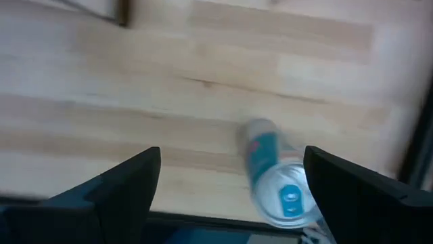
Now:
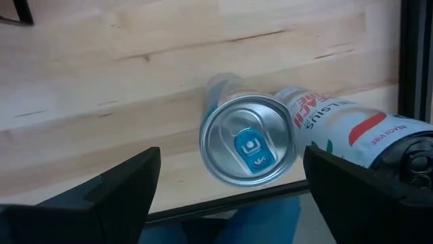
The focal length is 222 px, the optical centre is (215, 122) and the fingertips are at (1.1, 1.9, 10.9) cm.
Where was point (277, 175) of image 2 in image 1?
[300, 223]
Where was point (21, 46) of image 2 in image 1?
[112, 42]
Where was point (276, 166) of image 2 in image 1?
[301, 216]
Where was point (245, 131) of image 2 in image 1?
[290, 185]
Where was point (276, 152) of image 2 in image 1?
[305, 207]
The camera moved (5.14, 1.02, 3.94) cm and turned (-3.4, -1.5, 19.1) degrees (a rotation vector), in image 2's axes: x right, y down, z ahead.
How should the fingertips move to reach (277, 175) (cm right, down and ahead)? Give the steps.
Match in image 1: (300, 223)
Lens distortion: small
Corrected for the turn = (300, 223) rotated by (3.4, 1.5, -19.1) degrees = (331, 175)
Disparity in x = 331 - 277 = 54 px
Pixels from centre = 331 - 215 = 116 px
Depth = (focal length × move right - pixels from centre × move ahead) / disparity = (222 × 5.14 - 116 × 3.94) / 54 = (1141.08 - 457.04) / 54 = 684.04 / 54 = 12.7 cm
Right of the camera = (x - centre x) × depth / focal length = (277 - 215) × 12.7 / 222 = 3.5 cm
Down from the camera = (y - centre y) × depth / focal length = (175 - 122) × 12.7 / 222 = 3.0 cm
Offset = (right, down, depth) - fingertips = (3.5, 3.0, 12.7) - (1.1, 1.9, 10.9) = (2.4, 1.1, 1.8) cm
Between the fingers? maybe
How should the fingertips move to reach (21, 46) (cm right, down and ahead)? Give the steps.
Match in image 1: (112, 42)
Lens distortion: small
Corrected for the turn = (112, 42) rotated by (3.4, 1.5, -19.1) degrees = (94, 66)
Disparity in x = 94 - 21 = 73 px
Pixels from centre = 94 - 215 = -121 px
Depth = (focal length × move right - pixels from centre × move ahead) / disparity = (222 × 5.14 - (-121) × 3.94) / 73 = (1141.08 - (-476.74)) / 73 = 1617.82 / 73 = 22.2 cm
Right of the camera ≈ -19.7 cm
Down from the camera ≈ -7.7 cm
Offset = (right, down, depth) - fingertips = (-19.7, -7.7, 22.2) - (1.1, 1.9, 10.9) = (-20.8, -9.6, 11.3) cm
Between the fingers? no
